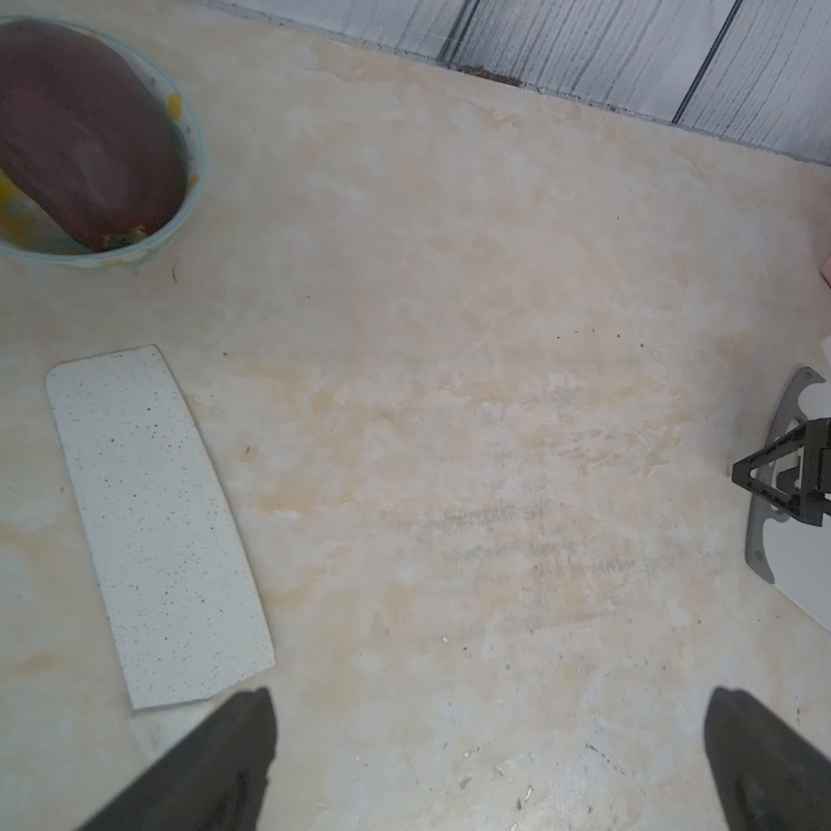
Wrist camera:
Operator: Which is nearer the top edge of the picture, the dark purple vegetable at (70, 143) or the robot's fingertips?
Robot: the dark purple vegetable at (70, 143)
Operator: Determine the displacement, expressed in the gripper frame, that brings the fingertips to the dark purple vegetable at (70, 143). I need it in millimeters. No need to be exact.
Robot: left 171, then up 101, then forward 166
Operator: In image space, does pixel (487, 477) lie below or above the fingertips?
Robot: above
